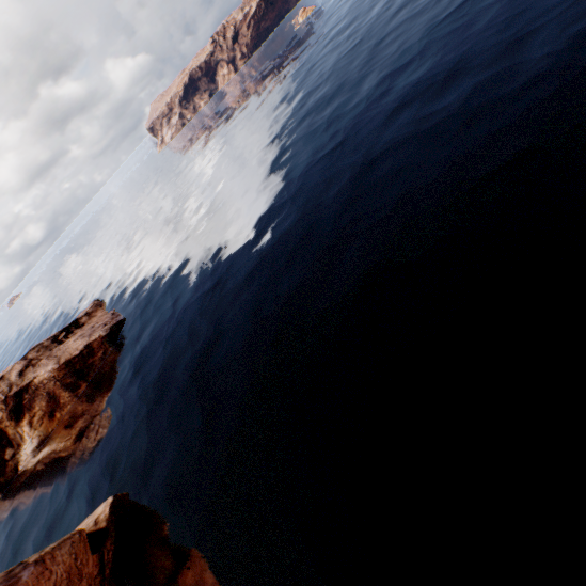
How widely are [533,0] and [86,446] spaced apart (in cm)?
5596

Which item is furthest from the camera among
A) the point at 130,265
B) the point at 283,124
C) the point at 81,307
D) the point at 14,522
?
the point at 81,307

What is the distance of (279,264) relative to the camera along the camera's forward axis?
29.7 meters

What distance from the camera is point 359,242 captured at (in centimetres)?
2409

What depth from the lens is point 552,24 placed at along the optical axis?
2349 cm

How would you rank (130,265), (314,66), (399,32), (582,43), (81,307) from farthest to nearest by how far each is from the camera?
(81,307), (130,265), (314,66), (399,32), (582,43)

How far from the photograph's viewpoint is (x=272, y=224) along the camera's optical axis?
34954 millimetres

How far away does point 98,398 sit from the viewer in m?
39.2

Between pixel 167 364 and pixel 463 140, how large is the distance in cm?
3089

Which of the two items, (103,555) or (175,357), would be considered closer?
(103,555)

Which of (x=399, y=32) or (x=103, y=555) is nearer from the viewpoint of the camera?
(x=103, y=555)

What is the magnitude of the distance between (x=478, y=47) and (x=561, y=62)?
9706 mm

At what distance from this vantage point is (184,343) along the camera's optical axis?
109 feet

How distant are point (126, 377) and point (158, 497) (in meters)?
17.7

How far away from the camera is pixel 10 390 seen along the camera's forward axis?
4322cm

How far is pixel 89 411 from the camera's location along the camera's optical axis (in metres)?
38.9

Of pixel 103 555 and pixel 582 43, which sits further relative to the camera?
pixel 582 43

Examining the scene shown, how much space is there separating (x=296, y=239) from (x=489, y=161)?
1542 cm

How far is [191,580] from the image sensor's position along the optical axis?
17.9 meters

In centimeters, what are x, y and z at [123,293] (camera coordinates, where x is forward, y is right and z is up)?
(5857, -2926, 14)

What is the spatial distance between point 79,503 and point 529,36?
167ft

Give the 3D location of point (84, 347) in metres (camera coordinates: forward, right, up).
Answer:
(45.16, -27.52, -7.08)

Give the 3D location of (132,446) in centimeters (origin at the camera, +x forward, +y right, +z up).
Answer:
(2874, -1331, -1268)
